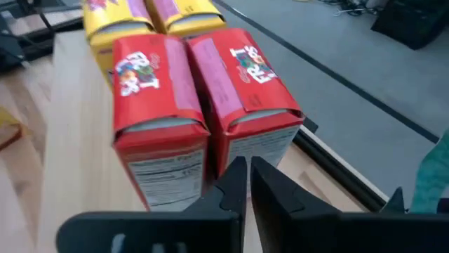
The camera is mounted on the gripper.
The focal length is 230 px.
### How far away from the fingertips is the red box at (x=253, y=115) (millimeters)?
25

